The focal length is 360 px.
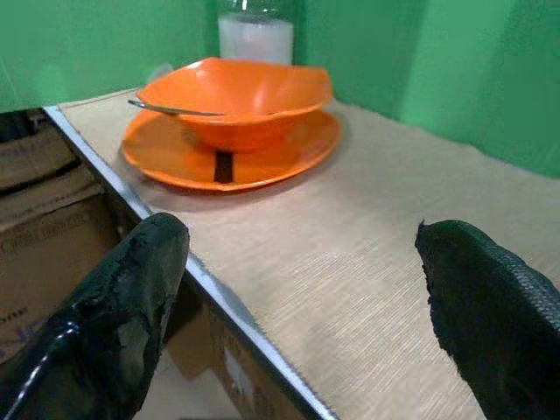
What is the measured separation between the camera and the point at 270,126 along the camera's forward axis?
11.76 inches

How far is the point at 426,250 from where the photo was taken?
0.306 feet

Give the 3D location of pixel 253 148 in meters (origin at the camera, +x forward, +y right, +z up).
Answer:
(0.332, -0.025, 0.054)

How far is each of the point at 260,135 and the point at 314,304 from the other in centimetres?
16.3

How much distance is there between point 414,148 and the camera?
37.4 cm

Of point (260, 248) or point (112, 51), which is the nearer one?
point (260, 248)

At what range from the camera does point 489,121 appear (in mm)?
354

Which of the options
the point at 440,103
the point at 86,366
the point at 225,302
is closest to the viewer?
the point at 86,366

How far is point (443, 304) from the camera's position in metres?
0.084

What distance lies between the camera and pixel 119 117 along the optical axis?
420 millimetres

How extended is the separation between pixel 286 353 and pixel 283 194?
141 mm

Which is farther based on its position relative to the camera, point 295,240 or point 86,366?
point 295,240

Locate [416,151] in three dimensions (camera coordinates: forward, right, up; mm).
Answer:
(369, 142, 56)

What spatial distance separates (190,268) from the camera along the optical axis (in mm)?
228

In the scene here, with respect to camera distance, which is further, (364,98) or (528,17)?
(364,98)

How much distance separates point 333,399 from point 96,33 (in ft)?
1.596

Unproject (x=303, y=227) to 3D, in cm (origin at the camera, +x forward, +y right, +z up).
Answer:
(26.3, 1.7, -1.6)

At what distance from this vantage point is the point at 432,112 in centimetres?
39.6

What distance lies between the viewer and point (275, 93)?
39.5cm

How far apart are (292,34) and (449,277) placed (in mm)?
464

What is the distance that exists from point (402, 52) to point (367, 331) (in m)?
0.329

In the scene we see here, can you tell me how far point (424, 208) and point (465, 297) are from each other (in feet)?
0.750

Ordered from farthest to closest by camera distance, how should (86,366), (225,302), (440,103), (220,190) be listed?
(440,103), (220,190), (225,302), (86,366)
